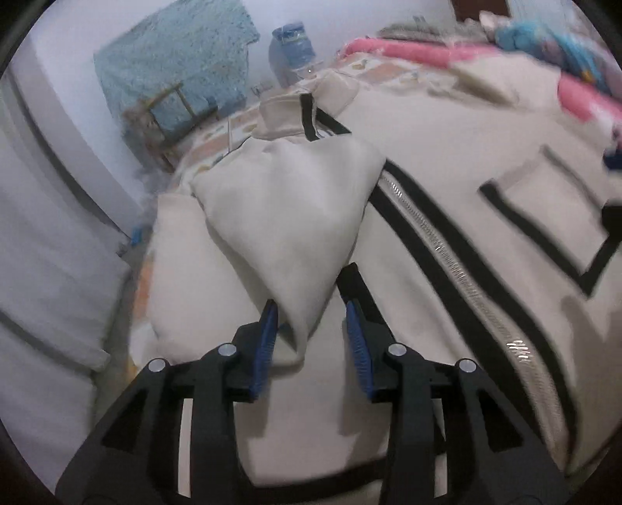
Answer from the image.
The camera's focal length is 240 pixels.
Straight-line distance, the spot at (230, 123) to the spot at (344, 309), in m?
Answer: roughly 0.544 m
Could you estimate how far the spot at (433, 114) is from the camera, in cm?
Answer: roughly 21.5 cm
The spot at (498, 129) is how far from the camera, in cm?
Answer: roughly 18.0 cm
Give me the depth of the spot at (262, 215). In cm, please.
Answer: roughly 15.3 cm
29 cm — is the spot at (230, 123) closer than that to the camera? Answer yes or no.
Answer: no
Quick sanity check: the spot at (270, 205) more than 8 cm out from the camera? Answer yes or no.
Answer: yes
